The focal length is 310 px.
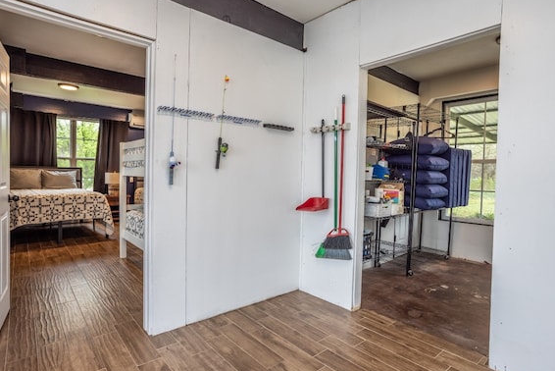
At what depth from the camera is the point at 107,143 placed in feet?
24.4

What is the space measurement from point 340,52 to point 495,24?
46.5 inches

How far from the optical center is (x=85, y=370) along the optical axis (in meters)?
1.84

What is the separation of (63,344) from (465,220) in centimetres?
493

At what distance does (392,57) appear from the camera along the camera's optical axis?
97.4 inches

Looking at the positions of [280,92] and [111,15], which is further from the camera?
[280,92]

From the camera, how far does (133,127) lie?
7214 millimetres

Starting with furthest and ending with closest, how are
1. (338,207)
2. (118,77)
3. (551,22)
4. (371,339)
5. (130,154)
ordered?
(118,77)
(130,154)
(338,207)
(371,339)
(551,22)

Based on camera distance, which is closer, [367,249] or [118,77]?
[367,249]

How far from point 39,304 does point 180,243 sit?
5.04ft

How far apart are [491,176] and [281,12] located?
12.2ft

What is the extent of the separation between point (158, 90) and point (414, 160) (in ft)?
9.43

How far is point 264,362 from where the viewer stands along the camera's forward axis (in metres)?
1.99

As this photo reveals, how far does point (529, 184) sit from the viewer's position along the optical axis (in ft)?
6.11

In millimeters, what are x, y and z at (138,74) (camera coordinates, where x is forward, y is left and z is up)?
(4558, 2084, 1669)

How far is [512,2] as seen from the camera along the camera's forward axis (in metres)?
1.89

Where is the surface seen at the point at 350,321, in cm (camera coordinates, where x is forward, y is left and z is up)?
(257, -59, -111)

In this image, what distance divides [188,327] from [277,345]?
720mm

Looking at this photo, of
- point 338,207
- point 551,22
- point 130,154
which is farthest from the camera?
point 130,154

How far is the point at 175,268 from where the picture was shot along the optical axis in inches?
92.6

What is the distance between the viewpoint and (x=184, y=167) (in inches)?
93.4

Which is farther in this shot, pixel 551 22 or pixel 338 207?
pixel 338 207

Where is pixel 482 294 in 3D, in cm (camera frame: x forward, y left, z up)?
(322, -207, -110)
